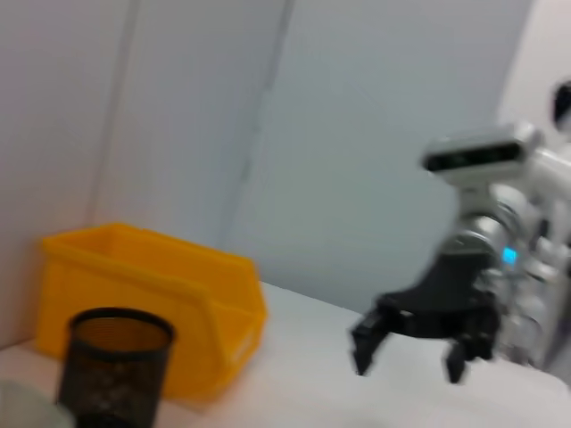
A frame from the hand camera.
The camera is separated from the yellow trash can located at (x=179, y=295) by 50 cm.
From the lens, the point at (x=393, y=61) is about 90 cm away.
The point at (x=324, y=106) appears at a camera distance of 93 cm.
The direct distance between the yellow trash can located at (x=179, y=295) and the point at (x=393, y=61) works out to 59 cm.
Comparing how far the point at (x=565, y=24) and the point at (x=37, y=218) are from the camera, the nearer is the point at (x=37, y=218).
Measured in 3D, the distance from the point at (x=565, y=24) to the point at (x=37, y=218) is 247 cm.
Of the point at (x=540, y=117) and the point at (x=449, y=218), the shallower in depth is the point at (x=449, y=218).
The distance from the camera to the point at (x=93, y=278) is 52 cm.
